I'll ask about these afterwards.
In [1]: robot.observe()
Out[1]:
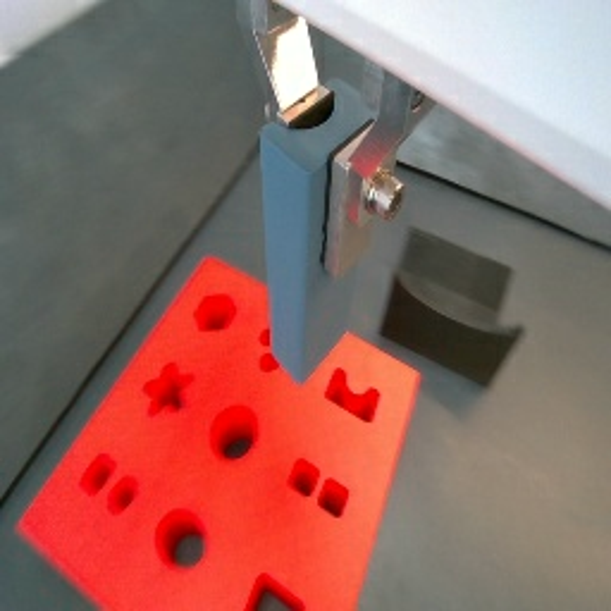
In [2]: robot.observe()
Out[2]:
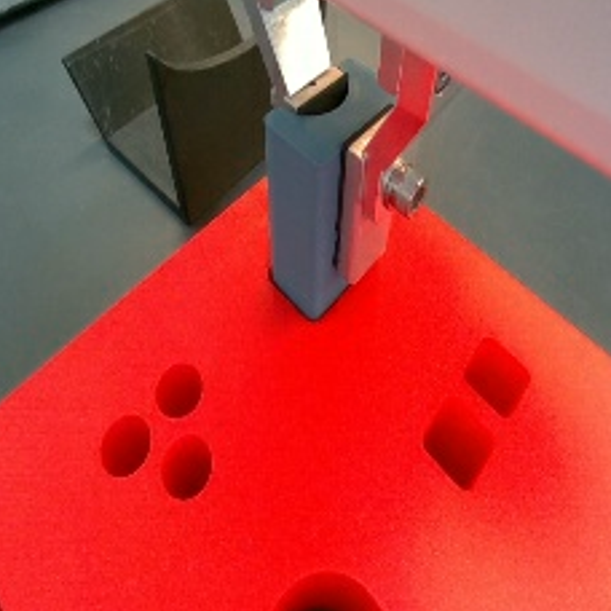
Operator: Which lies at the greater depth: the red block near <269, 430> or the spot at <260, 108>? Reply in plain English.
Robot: Of the red block near <269, 430> and the spot at <260, 108>, the one farther from the camera is the spot at <260, 108>.
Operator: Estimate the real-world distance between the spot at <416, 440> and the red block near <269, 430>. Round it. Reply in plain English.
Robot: The distance from the spot at <416, 440> to the red block near <269, 430> is 5 cm.
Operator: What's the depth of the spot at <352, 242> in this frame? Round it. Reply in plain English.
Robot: Measured from the camera, the spot at <352, 242> is 13 cm away.
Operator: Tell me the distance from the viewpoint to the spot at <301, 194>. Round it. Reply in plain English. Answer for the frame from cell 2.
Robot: The spot at <301, 194> appears at a camera distance of 12 cm.
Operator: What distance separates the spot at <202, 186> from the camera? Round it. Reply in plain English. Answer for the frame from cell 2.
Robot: The spot at <202, 186> lies at roughly 23 cm from the camera.
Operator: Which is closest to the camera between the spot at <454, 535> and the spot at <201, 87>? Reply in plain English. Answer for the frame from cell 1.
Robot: Between the spot at <201, 87> and the spot at <454, 535>, the nearer to the camera turns out to be the spot at <454, 535>.
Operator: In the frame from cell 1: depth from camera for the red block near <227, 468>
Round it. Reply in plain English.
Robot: The z-distance from the camera to the red block near <227, 468> is 29 cm.
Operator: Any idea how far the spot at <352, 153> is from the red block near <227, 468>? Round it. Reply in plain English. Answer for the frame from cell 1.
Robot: The estimated distance from the red block near <227, 468> to the spot at <352, 153> is 22 cm.
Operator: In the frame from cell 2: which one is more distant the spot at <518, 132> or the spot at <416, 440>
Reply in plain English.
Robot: Between the spot at <518, 132> and the spot at <416, 440>, the one lying at greater depth is the spot at <518, 132>.
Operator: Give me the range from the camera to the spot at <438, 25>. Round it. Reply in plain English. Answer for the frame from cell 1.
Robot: The spot at <438, 25> is at a depth of 7 cm.
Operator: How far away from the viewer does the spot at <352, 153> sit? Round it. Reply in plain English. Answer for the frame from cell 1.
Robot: The camera is separated from the spot at <352, 153> by 12 cm.
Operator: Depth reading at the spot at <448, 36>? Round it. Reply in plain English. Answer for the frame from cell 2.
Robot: The depth of the spot at <448, 36> is 7 cm.
